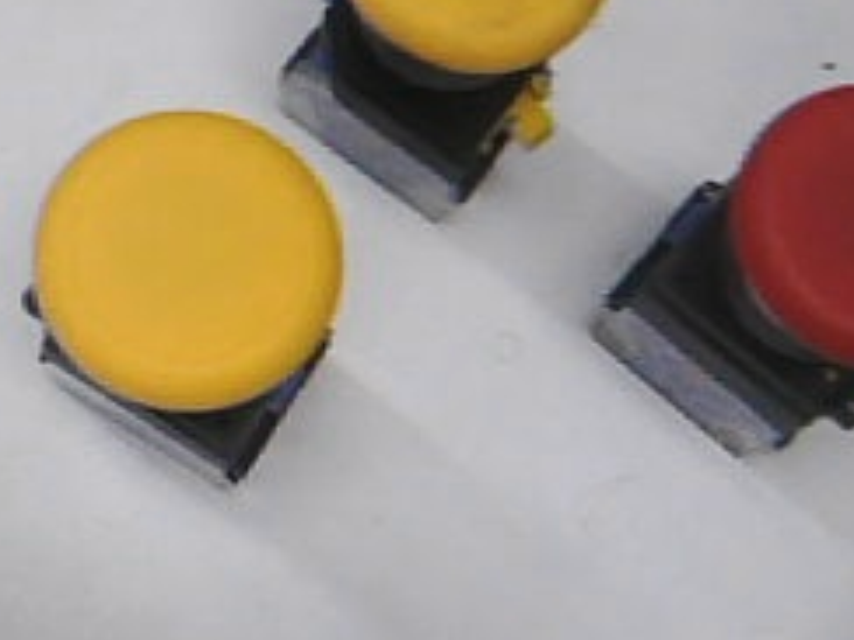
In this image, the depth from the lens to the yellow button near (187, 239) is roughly 21.5cm.
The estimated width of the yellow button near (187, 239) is 3.8cm.
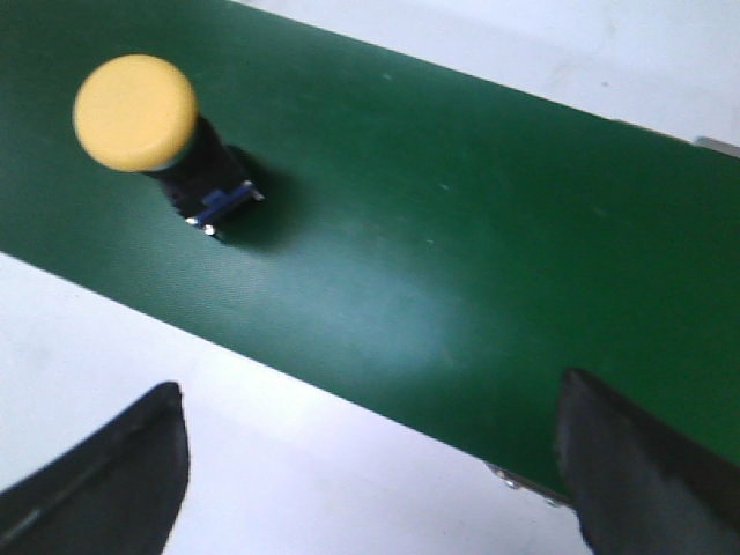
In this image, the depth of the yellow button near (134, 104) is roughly 16.4cm.
